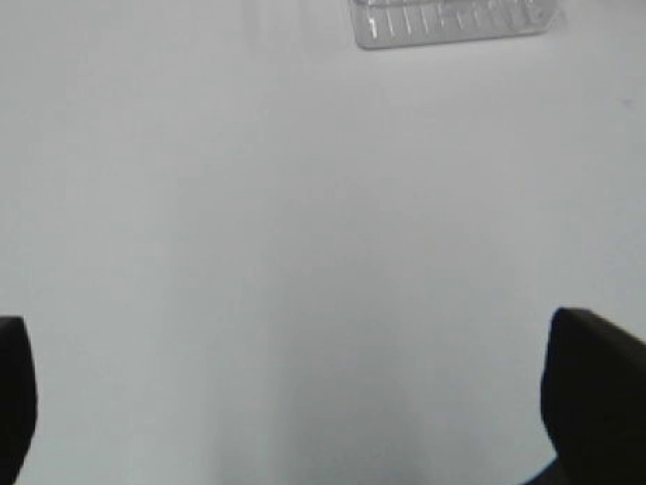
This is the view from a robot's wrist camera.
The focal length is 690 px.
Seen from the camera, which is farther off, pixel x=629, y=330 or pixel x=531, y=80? pixel x=531, y=80
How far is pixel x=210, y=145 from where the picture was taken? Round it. 0.39 meters
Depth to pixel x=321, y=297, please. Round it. 0.36 meters
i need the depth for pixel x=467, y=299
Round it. 0.36 meters
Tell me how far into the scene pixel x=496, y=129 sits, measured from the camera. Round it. 0.41 meters
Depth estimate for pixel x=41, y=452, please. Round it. 0.33 meters
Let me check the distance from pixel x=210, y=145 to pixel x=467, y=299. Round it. 0.17 meters
